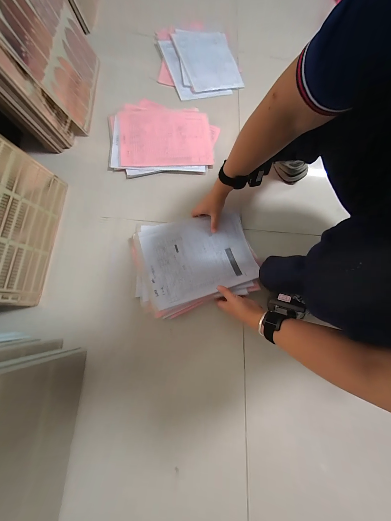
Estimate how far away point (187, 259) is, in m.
0.525
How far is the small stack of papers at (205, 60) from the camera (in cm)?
77.5
